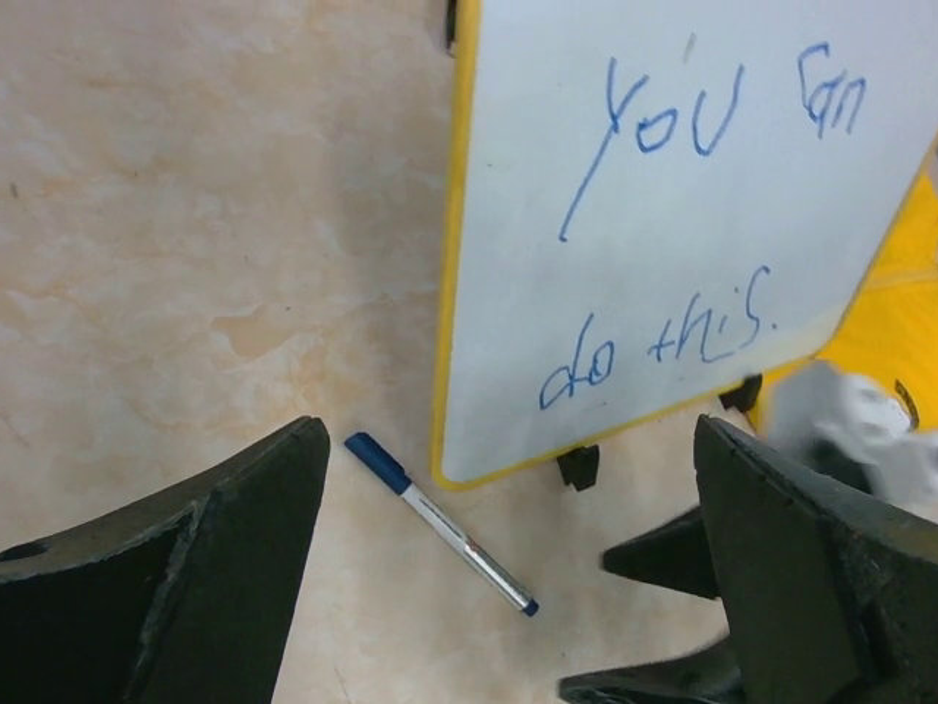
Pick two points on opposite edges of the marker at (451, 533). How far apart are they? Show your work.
Physical span ≈ 14.1 cm
Edges: (353, 436), (533, 615)
Span in the image = sqrt((533 - 353)^2 + (615 - 436)^2) = 254 px
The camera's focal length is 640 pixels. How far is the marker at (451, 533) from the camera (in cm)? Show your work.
Depth = focal length * physical span / span in the image = 640 * 14.1 / 254 = 35.5 cm
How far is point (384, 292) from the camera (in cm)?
38.6
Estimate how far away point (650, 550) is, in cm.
33.0
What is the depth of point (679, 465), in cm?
43.6
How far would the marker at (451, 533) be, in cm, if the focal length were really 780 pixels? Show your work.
Depth = focal length * physical span / span in the image = 780 * 14.1 / 254 = 43.3 cm
